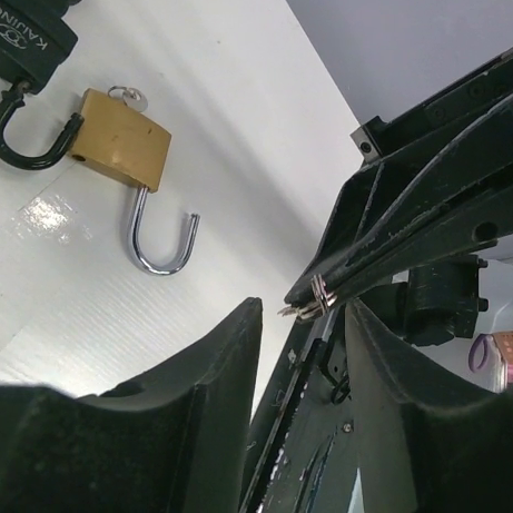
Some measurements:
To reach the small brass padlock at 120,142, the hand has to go left.
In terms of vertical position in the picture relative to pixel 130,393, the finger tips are further up.
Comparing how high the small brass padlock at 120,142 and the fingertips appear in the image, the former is higher.
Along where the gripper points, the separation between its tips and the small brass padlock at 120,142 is 173 mm.
